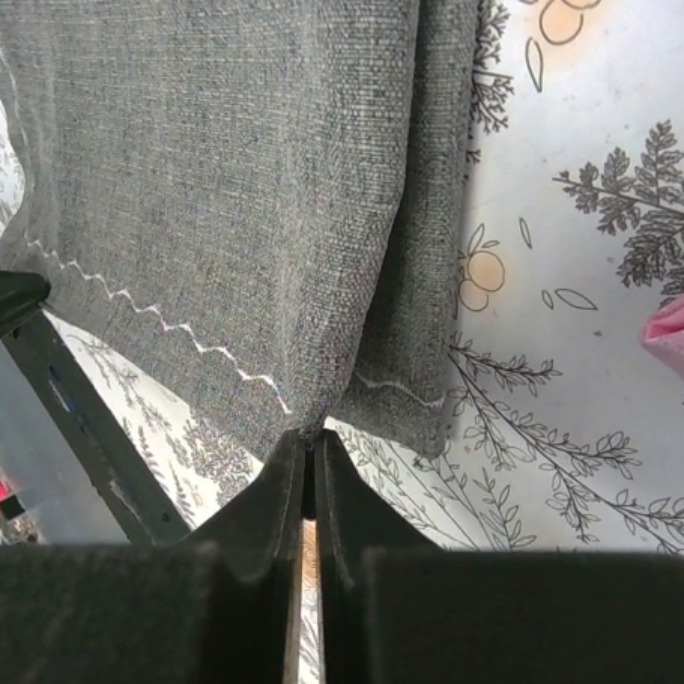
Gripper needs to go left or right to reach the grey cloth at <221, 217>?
Left.
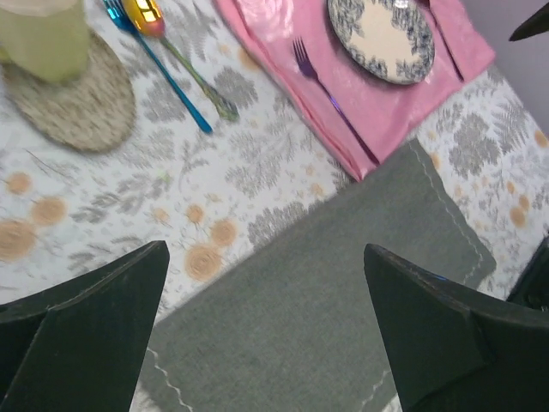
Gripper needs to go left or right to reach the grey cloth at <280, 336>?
Right.
